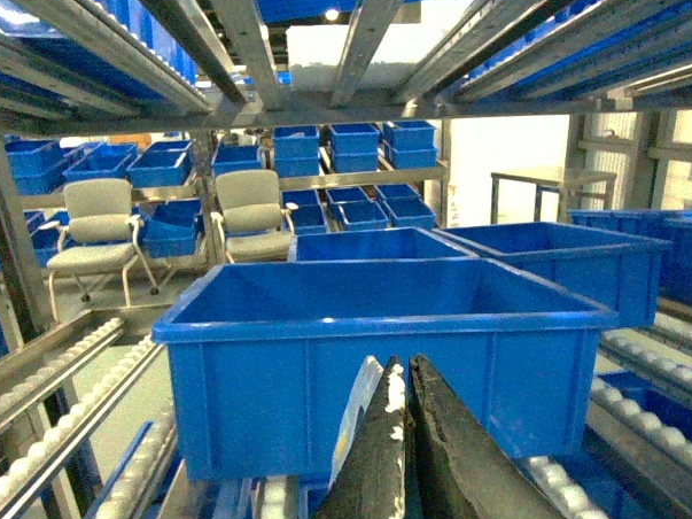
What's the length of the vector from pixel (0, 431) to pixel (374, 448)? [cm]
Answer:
85.7 cm
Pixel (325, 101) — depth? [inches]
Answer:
40.6 in
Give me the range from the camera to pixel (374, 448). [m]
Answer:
0.069 m
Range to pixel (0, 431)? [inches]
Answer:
27.9 in
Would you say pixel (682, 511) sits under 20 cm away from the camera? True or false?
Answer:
false
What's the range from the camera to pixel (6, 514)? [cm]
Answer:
51.2 cm
